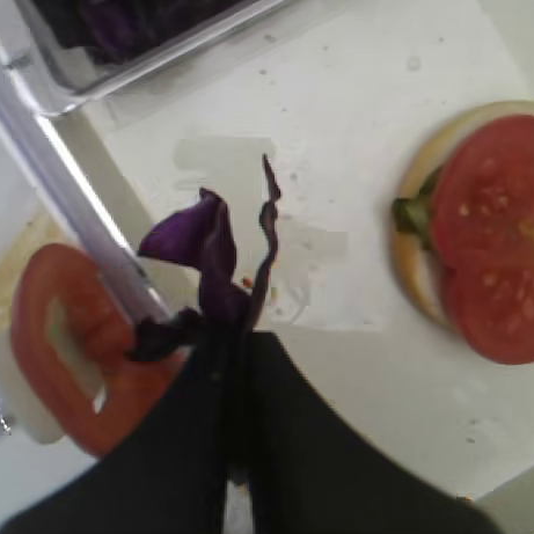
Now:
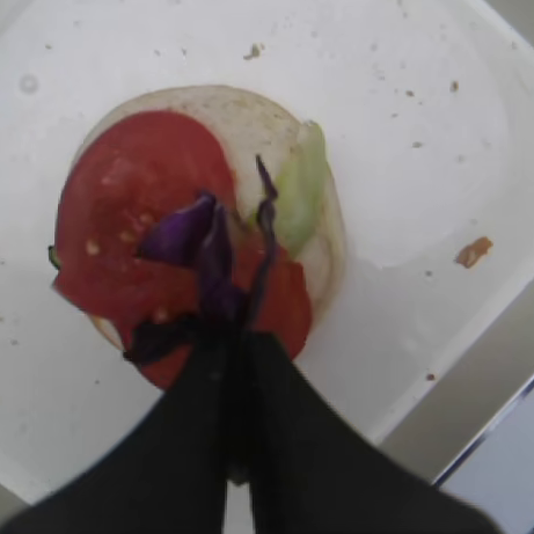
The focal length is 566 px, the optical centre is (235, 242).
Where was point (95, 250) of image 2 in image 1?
[465, 213]
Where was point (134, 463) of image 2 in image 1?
on the gripper
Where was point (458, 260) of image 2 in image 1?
out of view
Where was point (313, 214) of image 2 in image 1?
out of view
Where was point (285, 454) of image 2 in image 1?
on the gripper
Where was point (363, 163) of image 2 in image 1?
out of view
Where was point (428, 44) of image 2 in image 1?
out of view
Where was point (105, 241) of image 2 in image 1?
[473, 209]
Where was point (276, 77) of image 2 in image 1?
out of view
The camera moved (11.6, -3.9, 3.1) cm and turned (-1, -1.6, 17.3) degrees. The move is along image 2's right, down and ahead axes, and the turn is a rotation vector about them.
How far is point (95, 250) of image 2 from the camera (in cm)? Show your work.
In image 1: (465, 213)
Lens distortion: small
With the camera's turn undone = (465, 213) rotated by (1, 1.6, -17.3) degrees = (463, 132)
Shift in x = 463 - 95 = 368 px
Pixels from centre = 463 - 235 = 228 px
Depth = (focal length * move right - pixels from centre * move ahead) / shift = (566 * 11.6 - 228 * 3.1) / 368 = (6565.6 - 706.8) / 368 = 5858.8 / 368 = 15.9 cm
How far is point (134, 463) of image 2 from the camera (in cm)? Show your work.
In image 1: it moves with the camera, so can't triangulate
Depth by eye: about 7.0 cm
